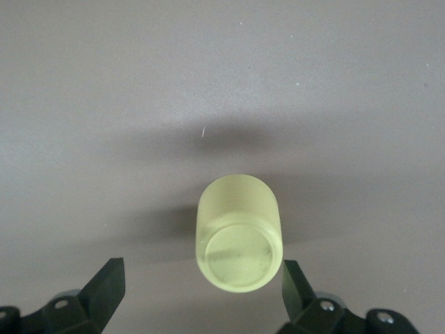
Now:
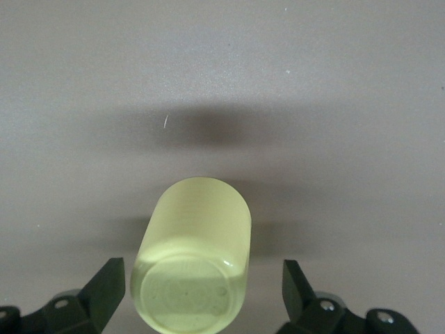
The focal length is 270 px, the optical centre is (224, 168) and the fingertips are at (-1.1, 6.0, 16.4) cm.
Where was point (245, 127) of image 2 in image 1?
[267, 131]
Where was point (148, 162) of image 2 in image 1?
[189, 166]
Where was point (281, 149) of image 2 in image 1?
[298, 146]
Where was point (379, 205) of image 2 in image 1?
[384, 185]
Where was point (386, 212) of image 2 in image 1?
[391, 191]
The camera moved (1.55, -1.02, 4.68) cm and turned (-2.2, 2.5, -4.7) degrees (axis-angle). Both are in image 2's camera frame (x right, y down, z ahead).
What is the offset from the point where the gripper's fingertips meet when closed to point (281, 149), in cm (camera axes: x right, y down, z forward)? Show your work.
In image 1: (298, 146)
Lens distortion: small
With the camera's turn undone = (298, 146) rotated by (2.2, -2.5, 4.7) degrees = (288, 141)
Shift in y = 141 - 149 = -8 px, too small to triangulate
Estimated depth: about 19.7 cm
Right of the camera = (x - centre x) * depth / focal length = (281 - 224) * 19.7 / 270 = 4.2 cm
Down from the camera = (y - centre y) * depth / focal length = (149 - 168) * 19.7 / 270 = -1.4 cm
Offset = (right, down, depth) - fingertips = (4.2, -1.4, 19.7) - (-1.1, 6.0, 16.4) = (5.3, -7.4, 3.3) cm
Between the fingers? no
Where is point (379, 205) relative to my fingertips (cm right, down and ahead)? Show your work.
In image 1: (384, 185)
Lens distortion: small
With the camera's turn undone = (384, 185) rotated by (2.2, -2.5, 4.7) degrees = (367, 187)
Shift in y = 187 - 205 = -18 px
Pixels from centre = 187 - 168 = 19 px
Depth = (focal length * move down - pixels from centre * move ahead) / shift = (270 * (-1.02) - 19 * 4.68) / (-18) = (-275.4 - 88.92) / (-18) = -364.32 / (-18) = 20.2 cm
Right of the camera = (x - centre x) * depth / focal length = (379 - 224) * 20.2 / 270 = 11.6 cm
Down from the camera = (y - centre y) * depth / focal length = (205 - 168) * 20.2 / 270 = 2.8 cm
Offset = (right, down, depth) - fingertips = (11.6, 2.8, 20.2) - (-1.1, 6.0, 16.4) = (12.7, -3.2, 3.8) cm
Between the fingers? no
